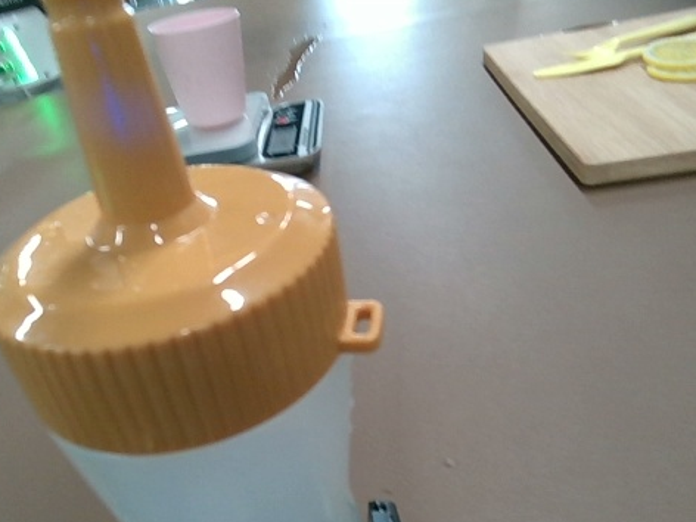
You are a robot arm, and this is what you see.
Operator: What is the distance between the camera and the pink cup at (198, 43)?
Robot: ~454 millimeters
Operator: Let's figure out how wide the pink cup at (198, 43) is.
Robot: ~66 millimeters
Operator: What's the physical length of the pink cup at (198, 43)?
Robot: ~99 millimeters
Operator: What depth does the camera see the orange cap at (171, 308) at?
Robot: ~75 millimeters
